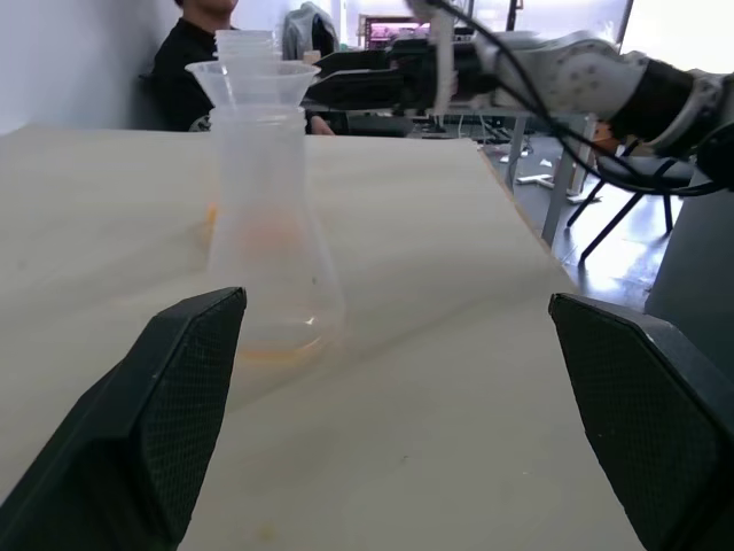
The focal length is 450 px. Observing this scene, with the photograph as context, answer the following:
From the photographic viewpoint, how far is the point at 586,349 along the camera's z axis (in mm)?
88

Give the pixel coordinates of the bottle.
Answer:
(266, 230)

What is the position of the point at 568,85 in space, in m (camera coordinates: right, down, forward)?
(0.143, -0.137, 0.322)

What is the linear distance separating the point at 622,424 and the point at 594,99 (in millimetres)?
319

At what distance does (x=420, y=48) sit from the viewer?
306 mm

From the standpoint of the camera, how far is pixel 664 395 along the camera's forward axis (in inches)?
2.56

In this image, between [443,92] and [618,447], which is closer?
[618,447]

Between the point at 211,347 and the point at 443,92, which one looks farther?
the point at 443,92

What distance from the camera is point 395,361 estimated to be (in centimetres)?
25.3

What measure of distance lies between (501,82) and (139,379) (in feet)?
1.069

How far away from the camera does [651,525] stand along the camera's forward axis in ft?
0.223

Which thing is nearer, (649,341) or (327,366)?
(649,341)

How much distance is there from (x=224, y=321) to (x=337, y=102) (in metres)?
0.269

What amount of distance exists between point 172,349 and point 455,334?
8.91 inches

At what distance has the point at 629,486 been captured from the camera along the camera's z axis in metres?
0.073

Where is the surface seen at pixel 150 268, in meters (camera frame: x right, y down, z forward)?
(-0.161, -0.006, 0.332)

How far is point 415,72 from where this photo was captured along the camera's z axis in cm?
31.0

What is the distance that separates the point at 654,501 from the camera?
6.7cm
